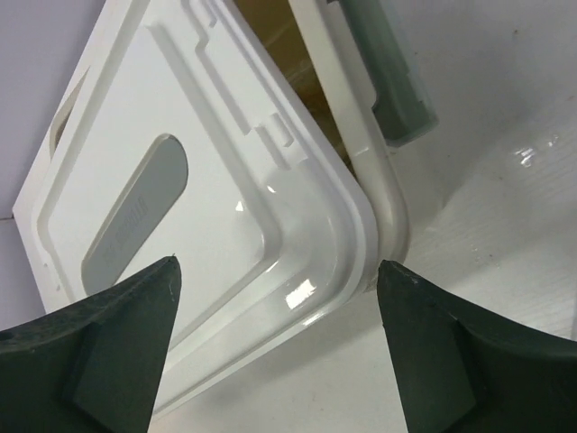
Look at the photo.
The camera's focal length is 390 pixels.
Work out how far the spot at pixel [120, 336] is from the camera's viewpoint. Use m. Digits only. 0.093
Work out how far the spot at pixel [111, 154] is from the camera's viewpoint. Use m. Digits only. 0.263
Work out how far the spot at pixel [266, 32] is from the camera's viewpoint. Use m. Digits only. 0.300
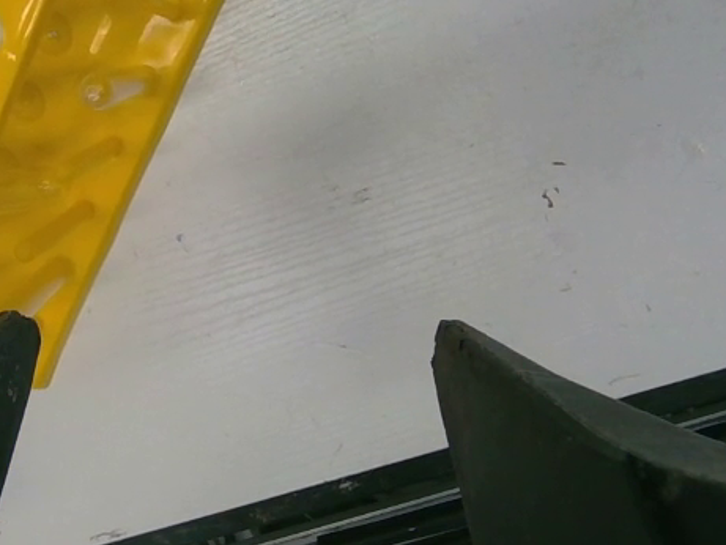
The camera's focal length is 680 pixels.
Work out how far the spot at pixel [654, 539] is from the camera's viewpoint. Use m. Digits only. 0.073
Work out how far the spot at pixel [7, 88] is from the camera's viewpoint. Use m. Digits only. 0.200
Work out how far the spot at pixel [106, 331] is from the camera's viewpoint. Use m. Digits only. 0.326
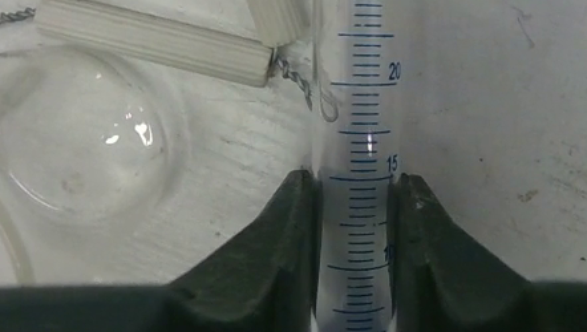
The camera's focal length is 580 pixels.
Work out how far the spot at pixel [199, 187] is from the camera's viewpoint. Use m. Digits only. 0.158
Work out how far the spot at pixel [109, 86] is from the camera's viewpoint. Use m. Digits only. 0.152
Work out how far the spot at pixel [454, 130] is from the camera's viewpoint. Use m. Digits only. 0.143
